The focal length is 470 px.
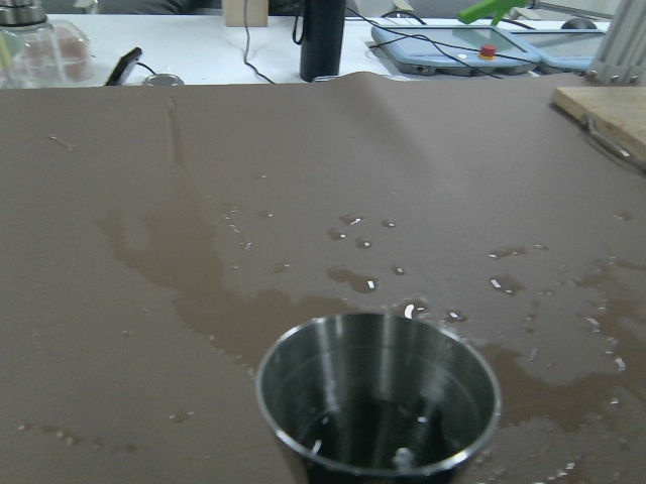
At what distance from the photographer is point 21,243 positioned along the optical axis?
293 mm

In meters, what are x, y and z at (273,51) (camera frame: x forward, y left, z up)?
(0.917, 0.099, 0.377)

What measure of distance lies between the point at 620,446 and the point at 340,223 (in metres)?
0.205

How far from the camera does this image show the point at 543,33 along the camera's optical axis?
3.582ft

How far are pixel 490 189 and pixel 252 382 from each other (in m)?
0.261

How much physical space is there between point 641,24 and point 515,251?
43.7 cm

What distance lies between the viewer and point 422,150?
43.1cm

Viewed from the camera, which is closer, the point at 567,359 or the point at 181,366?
the point at 181,366

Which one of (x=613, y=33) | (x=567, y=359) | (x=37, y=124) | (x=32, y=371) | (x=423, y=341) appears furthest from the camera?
(x=613, y=33)

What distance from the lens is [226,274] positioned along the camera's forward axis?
0.941 feet

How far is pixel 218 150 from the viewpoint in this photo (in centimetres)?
40.0

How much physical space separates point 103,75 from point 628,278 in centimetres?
78.1

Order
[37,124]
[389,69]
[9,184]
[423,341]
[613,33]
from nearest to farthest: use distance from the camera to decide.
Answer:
[423,341] → [9,184] → [37,124] → [613,33] → [389,69]

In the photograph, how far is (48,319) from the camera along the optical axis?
250mm

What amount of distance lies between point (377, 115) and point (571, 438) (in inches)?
13.64

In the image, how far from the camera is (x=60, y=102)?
44.6 cm

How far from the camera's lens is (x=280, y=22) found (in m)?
1.079

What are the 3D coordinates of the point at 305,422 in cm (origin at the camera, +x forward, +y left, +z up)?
(19.9, 0.8, -7.6)

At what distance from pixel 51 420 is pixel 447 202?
0.961 ft

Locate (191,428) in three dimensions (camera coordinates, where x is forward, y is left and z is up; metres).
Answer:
(0.211, 0.059, -0.082)

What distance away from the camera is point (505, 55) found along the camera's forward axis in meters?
0.914

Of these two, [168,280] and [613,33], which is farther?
[613,33]

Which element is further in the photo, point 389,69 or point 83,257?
point 389,69
